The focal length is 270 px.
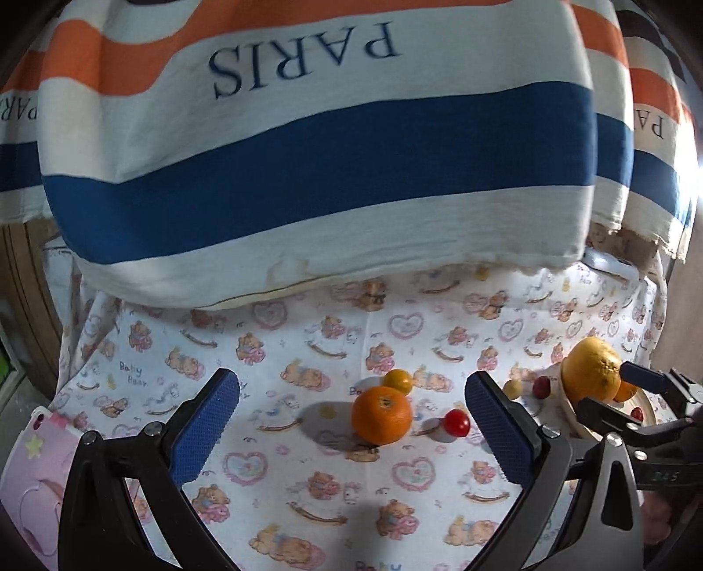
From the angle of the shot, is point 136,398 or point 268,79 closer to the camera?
point 268,79

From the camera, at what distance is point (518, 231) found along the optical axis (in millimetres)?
133

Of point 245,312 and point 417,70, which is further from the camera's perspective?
point 245,312

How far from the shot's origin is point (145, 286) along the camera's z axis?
13.8cm

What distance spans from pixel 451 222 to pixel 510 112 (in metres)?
0.083

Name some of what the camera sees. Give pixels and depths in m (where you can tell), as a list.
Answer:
- orange (381,414): 0.188 m
- red cherry tomato (456,423): 0.203 m
- small yellow fruit (399,381): 0.240 m
- pink case (31,483)

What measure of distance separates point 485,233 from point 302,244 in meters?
0.113

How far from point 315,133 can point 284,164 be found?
2.7 centimetres

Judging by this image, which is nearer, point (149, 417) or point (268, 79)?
point (268, 79)

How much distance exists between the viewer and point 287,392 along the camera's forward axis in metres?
0.244

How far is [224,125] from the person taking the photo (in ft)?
0.430

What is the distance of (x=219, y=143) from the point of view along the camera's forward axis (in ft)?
0.448

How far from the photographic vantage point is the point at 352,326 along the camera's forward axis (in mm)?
257

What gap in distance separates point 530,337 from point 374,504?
264mm

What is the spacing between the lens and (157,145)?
0.403 feet

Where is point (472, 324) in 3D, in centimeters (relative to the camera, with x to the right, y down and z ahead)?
(12.9, 3.3, 26.4)

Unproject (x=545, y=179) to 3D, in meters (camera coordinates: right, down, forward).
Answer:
(0.110, -0.064, 0.112)

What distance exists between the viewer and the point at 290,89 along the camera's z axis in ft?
0.425
